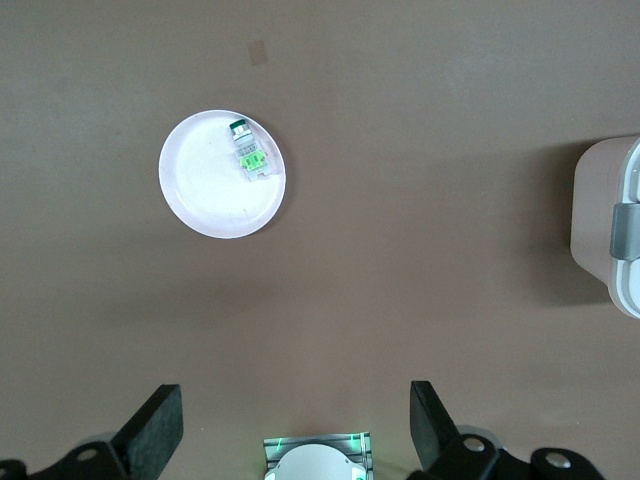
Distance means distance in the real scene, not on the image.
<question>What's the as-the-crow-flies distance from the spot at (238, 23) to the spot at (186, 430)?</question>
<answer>0.680 m</answer>
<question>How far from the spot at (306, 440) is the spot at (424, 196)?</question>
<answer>0.484 m</answer>
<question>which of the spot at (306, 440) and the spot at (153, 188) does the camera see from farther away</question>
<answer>the spot at (306, 440)</answer>
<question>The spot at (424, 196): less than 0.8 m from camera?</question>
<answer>yes</answer>
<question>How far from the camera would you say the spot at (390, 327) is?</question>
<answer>0.640 m</answer>
